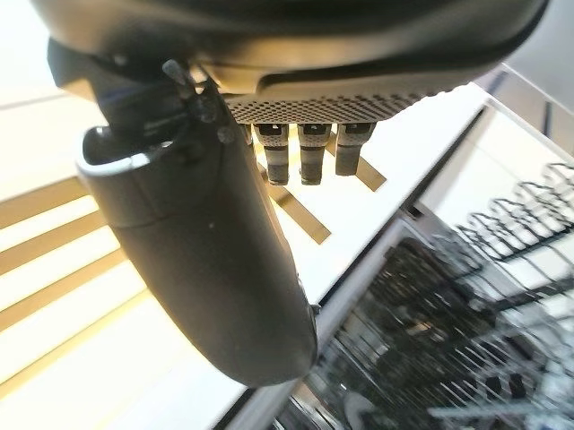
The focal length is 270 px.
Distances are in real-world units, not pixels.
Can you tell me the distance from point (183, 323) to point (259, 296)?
21 mm

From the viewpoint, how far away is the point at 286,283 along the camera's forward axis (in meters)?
0.077

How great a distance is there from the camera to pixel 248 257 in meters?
0.064

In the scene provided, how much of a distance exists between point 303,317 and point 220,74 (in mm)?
71

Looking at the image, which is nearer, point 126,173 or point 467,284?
point 126,173

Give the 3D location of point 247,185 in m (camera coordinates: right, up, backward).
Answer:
(-0.008, 0.009, -0.061)

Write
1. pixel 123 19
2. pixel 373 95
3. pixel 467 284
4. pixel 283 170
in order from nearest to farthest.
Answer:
pixel 123 19 → pixel 373 95 → pixel 283 170 → pixel 467 284

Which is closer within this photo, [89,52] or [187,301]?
[89,52]

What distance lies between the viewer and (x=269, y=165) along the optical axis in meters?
0.165

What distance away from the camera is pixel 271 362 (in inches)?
3.37

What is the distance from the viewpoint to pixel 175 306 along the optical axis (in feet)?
0.218

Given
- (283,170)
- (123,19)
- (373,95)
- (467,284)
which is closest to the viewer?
(123,19)

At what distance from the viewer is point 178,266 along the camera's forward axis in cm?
6.0

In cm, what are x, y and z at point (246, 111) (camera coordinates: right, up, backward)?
(-1.1, 3.3, -7.7)

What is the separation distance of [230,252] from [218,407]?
0.816 feet

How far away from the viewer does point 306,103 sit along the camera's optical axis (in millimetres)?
70

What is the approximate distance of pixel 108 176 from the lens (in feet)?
0.162

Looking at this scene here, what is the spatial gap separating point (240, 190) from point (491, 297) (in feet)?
1.908

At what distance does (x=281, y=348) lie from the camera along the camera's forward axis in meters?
0.083

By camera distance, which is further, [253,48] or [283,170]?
[283,170]

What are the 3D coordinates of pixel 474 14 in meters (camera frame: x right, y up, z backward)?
(0.031, 0.034, -0.043)

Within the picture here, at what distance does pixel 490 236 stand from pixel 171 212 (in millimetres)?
554
